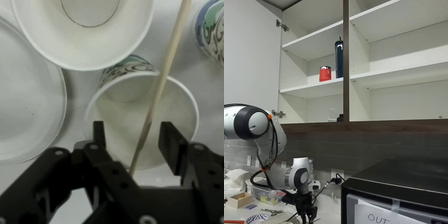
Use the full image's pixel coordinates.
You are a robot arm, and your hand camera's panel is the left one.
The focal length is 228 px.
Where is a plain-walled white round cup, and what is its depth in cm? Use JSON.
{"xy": [82, 46], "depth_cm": 19.4}
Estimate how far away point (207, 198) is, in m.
0.079
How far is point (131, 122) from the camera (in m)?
0.252
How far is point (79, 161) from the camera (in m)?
0.120
